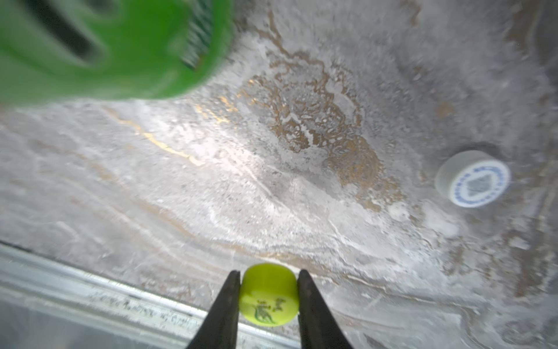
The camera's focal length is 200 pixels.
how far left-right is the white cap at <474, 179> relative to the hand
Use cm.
It comes to 11.4 cm right.
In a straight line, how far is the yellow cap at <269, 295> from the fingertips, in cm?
approx 1.4 cm
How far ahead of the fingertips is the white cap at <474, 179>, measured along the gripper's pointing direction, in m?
0.034 m from the fingertips.
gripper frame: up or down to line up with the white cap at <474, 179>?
Move the gripper up.
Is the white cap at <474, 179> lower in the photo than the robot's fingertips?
No.
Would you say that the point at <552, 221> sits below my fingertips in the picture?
No.
